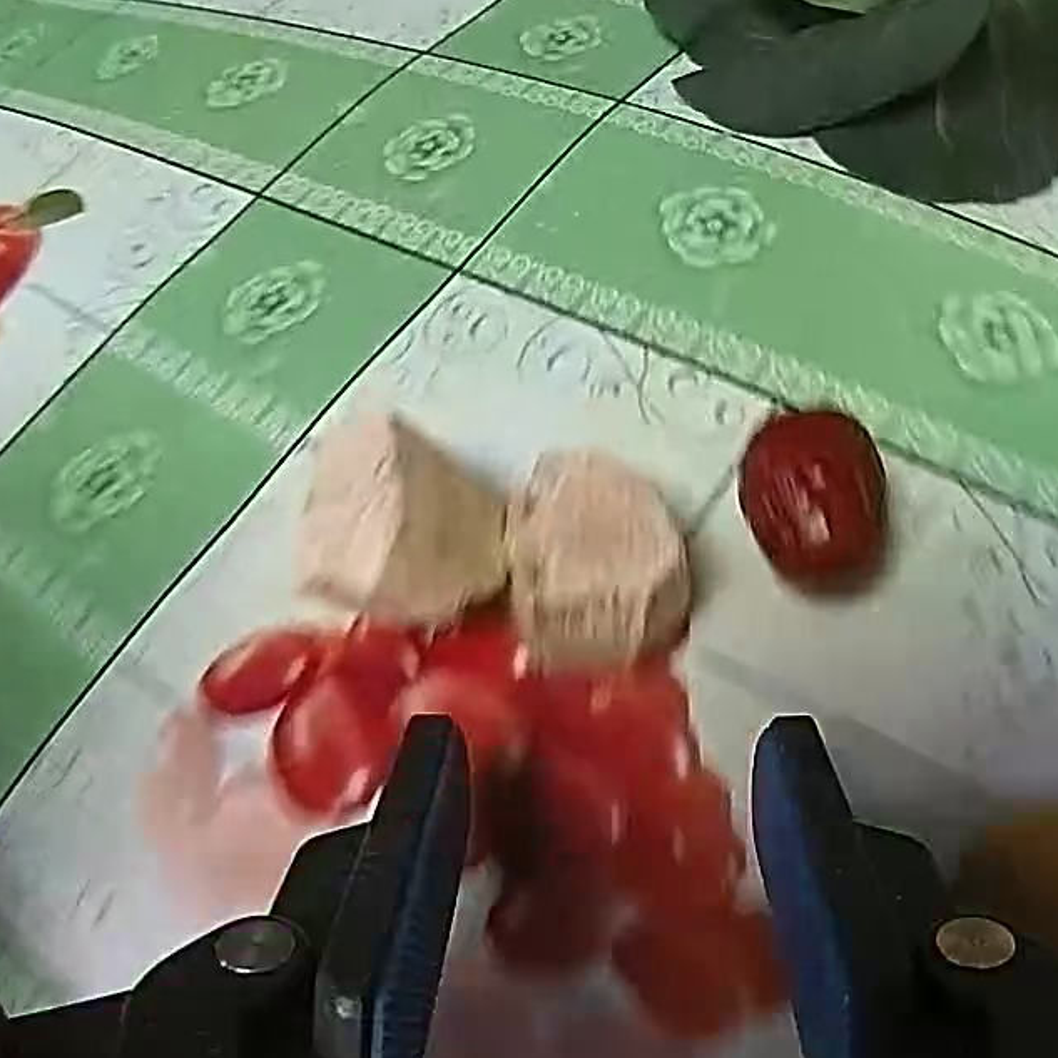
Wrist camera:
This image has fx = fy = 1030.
Prompt: If a sheet slid horizontally across the camera's lens and covered the pale octagonal chunk at (403, 527) before the brown round fruit at (813, 497), which side did it come in from, right or left?
Response: left

Prompt: If a sheet slid horizontally across the camera's lens and covered the pale octagonal chunk at (403, 527) before the brown round fruit at (813, 497), which side did it come in from, left or right?
Response: left

